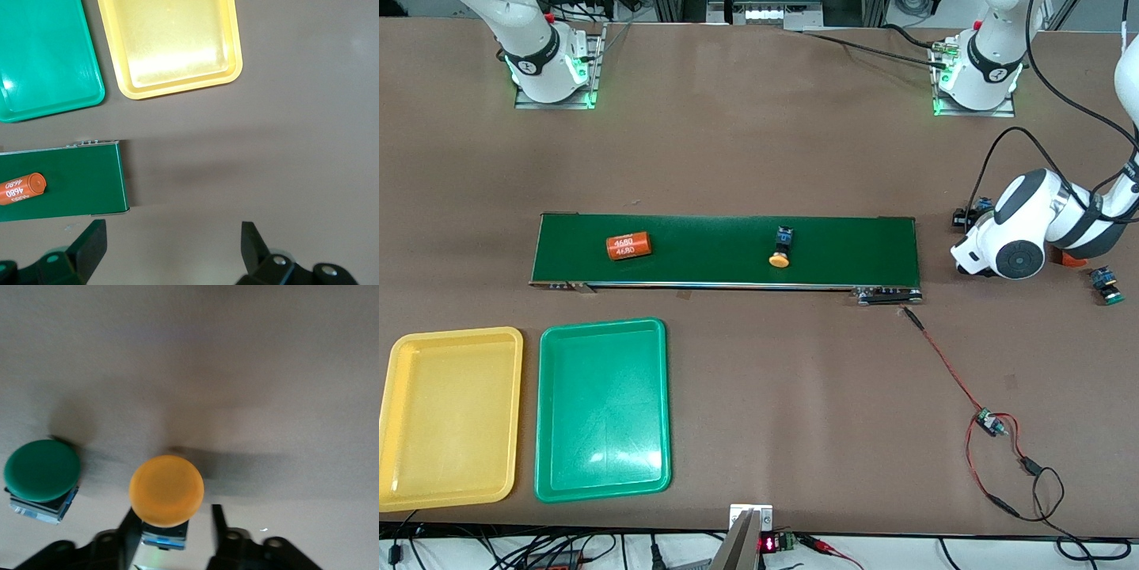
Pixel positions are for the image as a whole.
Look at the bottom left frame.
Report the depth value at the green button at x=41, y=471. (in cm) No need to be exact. 13 centimetres
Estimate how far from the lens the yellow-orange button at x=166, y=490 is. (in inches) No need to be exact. 4 inches
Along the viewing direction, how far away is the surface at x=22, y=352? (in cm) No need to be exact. 10 centimetres
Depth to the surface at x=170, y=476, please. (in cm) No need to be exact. 11 centimetres
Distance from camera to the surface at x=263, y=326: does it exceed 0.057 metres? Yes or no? yes
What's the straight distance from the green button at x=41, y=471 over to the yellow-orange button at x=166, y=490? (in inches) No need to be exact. 3 inches
